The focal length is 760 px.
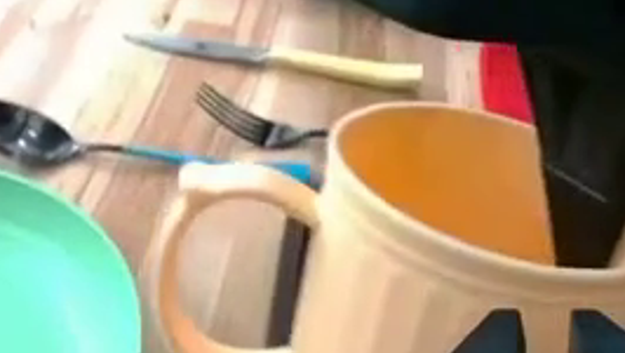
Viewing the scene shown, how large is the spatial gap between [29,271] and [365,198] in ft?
0.95

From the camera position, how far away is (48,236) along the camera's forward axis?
16.31 inches

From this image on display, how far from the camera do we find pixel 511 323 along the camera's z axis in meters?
0.10

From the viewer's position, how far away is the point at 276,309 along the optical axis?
1.270ft

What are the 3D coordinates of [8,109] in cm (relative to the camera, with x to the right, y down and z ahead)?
(-17.4, -3.8, 50.0)

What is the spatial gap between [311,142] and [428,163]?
296mm

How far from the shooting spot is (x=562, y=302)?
0.504 feet

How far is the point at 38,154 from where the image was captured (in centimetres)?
48.6

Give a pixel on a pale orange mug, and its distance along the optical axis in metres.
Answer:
[431,297], 0.157 metres

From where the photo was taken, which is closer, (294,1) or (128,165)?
(128,165)

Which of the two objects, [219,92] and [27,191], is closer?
[27,191]

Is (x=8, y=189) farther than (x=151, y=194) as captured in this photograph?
No

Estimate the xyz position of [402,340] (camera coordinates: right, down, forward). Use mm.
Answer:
(20, 36, 164)

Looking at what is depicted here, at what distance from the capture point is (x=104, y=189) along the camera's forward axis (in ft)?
1.58

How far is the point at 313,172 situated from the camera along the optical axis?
19.54 inches

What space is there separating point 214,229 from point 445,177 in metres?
0.25

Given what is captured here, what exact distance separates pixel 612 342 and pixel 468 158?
144 mm

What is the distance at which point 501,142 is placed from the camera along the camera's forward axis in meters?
0.23
